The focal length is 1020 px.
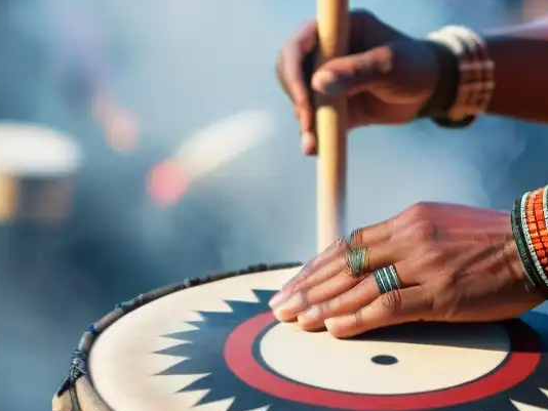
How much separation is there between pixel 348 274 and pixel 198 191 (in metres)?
3.50

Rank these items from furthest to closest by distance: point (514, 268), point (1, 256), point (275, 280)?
1. point (1, 256)
2. point (275, 280)
3. point (514, 268)

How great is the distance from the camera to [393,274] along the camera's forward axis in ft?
4.42

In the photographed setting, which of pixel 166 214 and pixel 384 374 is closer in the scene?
pixel 384 374

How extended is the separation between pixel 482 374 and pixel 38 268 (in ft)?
10.3

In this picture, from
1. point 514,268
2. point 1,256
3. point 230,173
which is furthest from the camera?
point 230,173

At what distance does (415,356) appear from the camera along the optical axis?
1353mm

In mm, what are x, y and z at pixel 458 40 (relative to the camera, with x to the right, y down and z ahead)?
(355, -318, 1947)

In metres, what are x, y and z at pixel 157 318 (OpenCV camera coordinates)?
(-0.18, 0.17, 1.57)

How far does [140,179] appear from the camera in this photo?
15.8 feet

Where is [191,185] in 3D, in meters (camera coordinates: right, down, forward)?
(-0.39, -0.10, 4.87)

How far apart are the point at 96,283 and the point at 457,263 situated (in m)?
3.22

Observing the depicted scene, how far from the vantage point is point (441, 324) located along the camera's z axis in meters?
1.45

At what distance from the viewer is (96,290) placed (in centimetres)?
434

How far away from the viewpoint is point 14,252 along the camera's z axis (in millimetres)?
4156

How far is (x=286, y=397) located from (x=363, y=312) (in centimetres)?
18

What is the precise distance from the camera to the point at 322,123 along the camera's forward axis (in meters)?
1.76

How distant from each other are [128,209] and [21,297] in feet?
2.37

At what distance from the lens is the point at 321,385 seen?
128 centimetres

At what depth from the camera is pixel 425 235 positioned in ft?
4.41

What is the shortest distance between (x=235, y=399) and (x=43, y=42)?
3705 millimetres

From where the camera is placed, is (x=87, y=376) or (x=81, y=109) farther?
(x=81, y=109)
